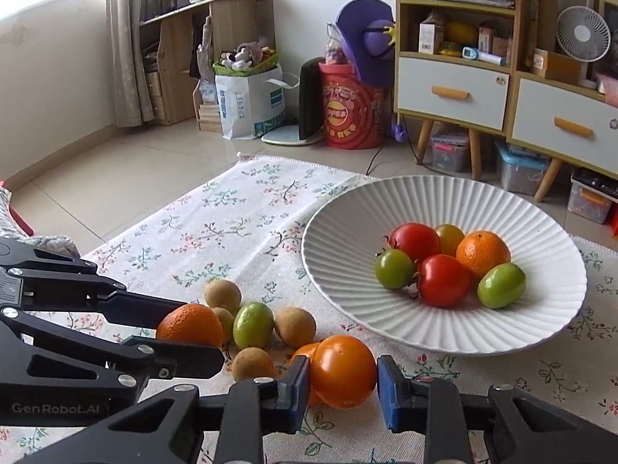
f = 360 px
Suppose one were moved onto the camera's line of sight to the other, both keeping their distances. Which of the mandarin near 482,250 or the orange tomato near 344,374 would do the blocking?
the orange tomato
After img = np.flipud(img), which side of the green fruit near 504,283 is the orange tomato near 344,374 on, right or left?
left
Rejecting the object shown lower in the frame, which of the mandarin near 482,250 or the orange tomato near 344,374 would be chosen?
the mandarin
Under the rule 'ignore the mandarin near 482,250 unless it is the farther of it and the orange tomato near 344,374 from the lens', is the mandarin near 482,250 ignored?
no
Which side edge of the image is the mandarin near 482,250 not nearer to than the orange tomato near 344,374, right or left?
left
